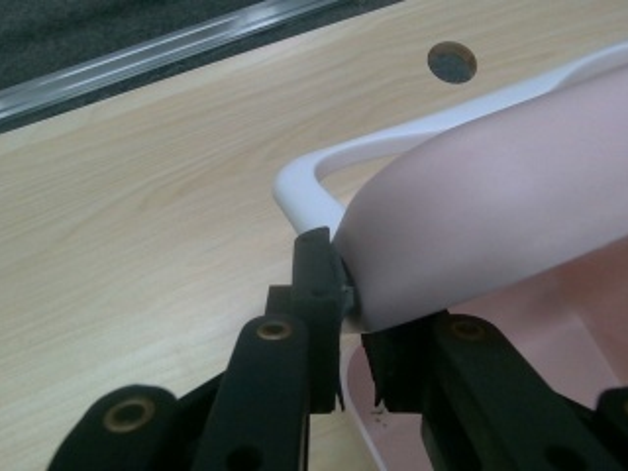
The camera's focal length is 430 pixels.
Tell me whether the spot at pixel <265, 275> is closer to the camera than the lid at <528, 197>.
no
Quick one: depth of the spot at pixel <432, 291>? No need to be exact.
73 mm
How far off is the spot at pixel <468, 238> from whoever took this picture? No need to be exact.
67 mm
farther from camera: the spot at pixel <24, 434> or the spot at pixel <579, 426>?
the spot at pixel <24, 434>
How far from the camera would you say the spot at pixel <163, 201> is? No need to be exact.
355 mm
